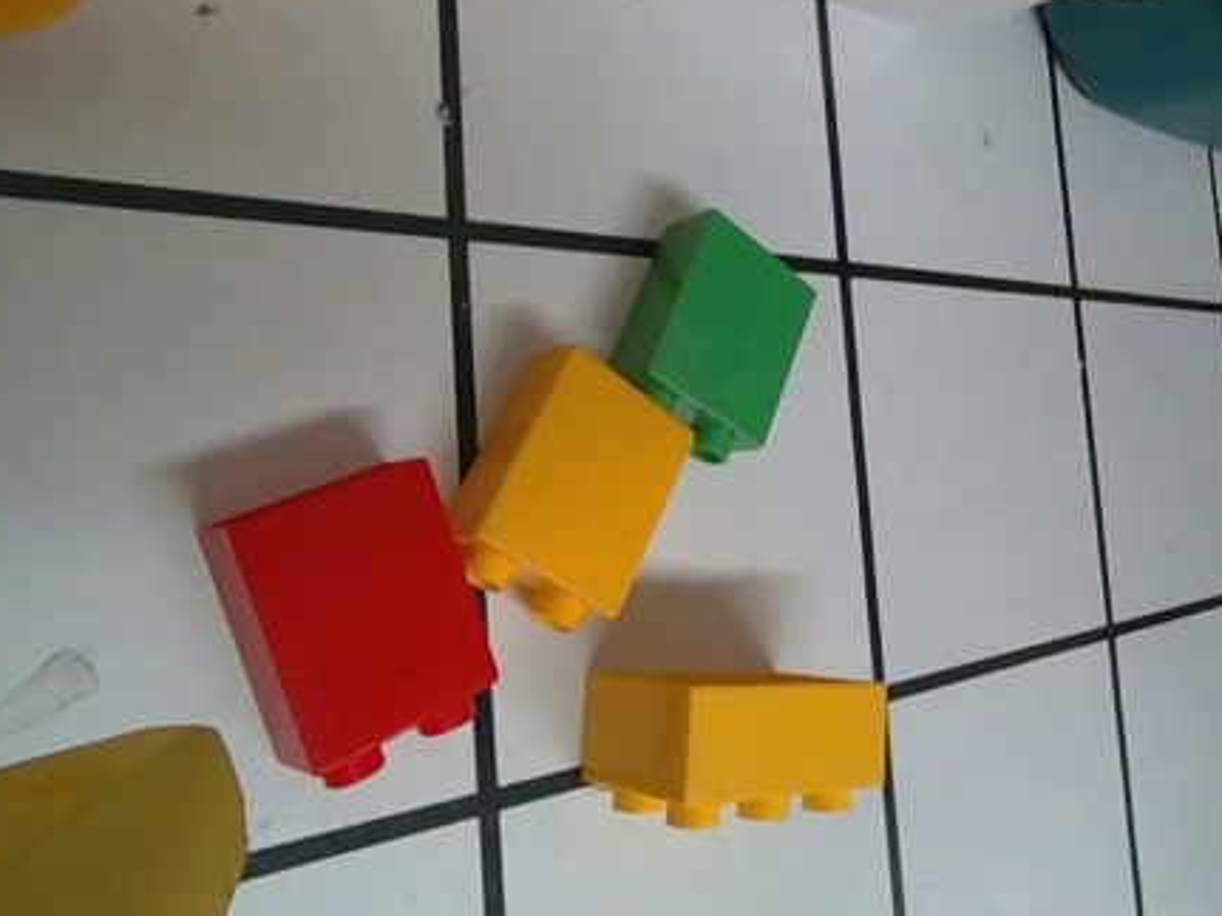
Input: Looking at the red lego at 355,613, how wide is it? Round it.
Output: 3 cm
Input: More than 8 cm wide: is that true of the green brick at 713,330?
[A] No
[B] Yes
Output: [A] No
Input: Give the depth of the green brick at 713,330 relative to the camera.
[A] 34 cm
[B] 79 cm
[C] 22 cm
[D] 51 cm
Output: [C] 22 cm
